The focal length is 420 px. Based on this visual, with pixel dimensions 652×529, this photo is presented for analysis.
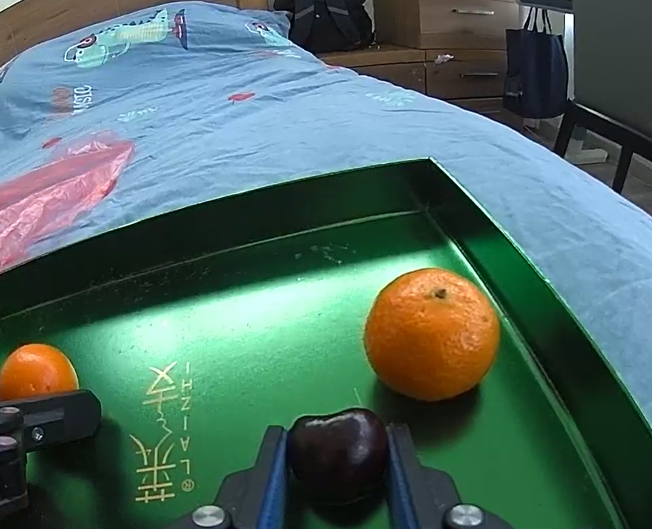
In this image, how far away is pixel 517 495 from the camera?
0.103 m

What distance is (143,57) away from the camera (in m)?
0.974

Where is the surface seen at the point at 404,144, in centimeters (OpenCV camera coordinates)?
(6.2, -9.8, 32.2)

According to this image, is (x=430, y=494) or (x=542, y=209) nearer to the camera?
(x=430, y=494)

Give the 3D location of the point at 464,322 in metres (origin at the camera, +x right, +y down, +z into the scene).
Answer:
(0.041, 0.016, 0.119)

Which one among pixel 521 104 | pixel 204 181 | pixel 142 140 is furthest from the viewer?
pixel 521 104

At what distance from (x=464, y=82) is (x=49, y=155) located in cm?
143.9

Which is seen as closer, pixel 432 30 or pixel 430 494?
pixel 430 494

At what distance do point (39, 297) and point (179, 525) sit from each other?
21.2 cm

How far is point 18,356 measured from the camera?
0.128m

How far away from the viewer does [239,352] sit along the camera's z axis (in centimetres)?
16.6

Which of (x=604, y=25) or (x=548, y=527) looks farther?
(x=604, y=25)

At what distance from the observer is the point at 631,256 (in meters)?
0.166

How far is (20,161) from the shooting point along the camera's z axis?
1.885 feet

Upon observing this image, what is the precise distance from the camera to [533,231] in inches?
7.77

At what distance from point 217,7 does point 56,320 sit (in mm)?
1350

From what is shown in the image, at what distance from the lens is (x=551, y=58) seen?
120.9 centimetres

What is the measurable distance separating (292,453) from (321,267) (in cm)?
11.0

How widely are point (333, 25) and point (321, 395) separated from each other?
155.2 centimetres

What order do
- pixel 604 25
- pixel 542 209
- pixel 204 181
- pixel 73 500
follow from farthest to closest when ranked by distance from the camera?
1. pixel 604 25
2. pixel 204 181
3. pixel 542 209
4. pixel 73 500

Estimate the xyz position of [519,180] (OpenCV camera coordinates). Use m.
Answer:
(0.122, -0.057, 0.244)

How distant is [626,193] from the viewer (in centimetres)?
125.6

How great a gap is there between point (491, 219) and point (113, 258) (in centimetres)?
19.5
